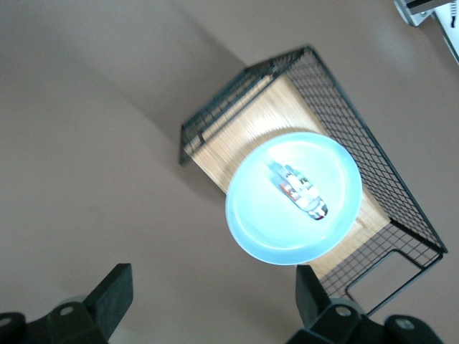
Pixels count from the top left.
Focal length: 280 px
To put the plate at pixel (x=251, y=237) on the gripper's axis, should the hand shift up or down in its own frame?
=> Move down.
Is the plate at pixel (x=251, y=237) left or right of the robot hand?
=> Hmm, right.
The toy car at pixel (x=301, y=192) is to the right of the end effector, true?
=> Yes
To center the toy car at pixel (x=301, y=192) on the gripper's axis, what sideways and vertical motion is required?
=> Go 0.095 m right and 0.026 m up.
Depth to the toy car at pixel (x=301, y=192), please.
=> It's about 0.338 m away.
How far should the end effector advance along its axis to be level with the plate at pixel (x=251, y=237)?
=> Close to 0.218 m.
